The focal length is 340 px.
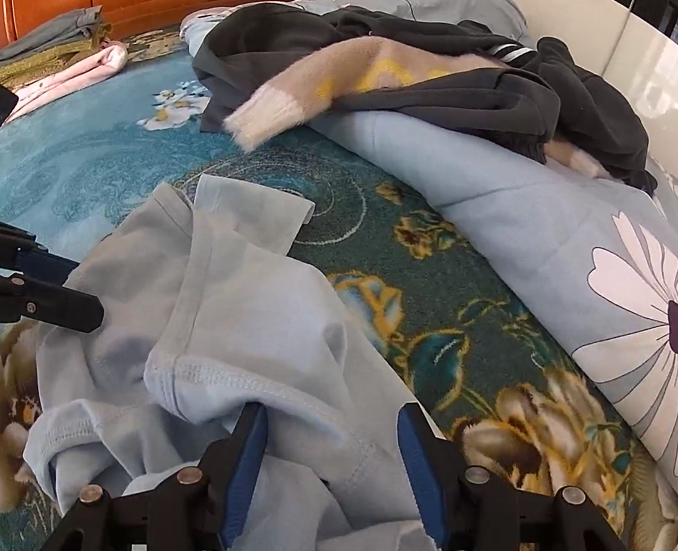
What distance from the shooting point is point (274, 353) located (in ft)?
0.441

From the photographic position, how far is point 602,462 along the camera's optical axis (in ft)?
0.508

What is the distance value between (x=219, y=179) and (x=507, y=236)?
0.694 feet

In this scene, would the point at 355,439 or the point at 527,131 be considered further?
the point at 527,131

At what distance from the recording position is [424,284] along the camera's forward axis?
0.756ft

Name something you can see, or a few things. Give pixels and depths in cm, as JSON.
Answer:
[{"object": "rolled floral duvet", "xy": [608, 253], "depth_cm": 18.9}]

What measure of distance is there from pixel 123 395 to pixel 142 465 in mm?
44

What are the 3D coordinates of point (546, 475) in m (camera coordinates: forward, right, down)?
(0.148, 0.127, 0.113)

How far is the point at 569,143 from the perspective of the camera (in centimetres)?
32.9

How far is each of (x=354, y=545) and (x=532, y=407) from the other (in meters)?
0.146

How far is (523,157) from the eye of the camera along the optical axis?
0.783ft

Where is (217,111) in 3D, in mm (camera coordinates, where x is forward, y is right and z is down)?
(316, -126, -179)

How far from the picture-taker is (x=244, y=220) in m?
0.224

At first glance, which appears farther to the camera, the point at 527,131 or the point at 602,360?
the point at 527,131

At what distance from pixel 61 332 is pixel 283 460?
5.18 inches

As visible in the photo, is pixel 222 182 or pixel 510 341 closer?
pixel 510 341

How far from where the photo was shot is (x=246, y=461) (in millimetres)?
81

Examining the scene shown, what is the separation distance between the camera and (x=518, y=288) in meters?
0.226
